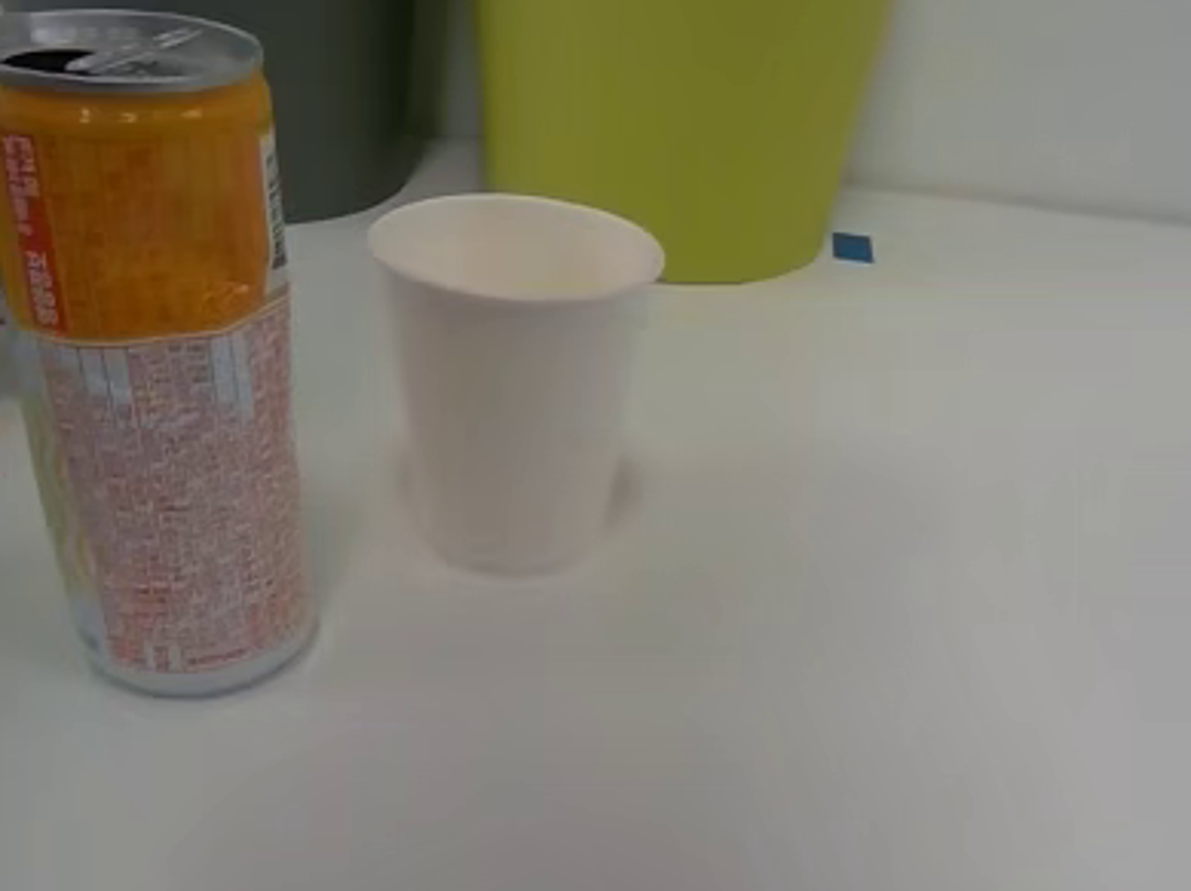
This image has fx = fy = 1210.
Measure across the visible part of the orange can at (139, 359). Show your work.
Physical size ≈ 13.7 cm
Opposite edges: (105, 13), (173, 692)
Size in pixels = sqrt((173 - 105)^2 + (692 - 13)^2) = 682 px
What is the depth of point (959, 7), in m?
0.60
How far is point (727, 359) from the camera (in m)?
0.45
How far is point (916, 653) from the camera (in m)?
0.32
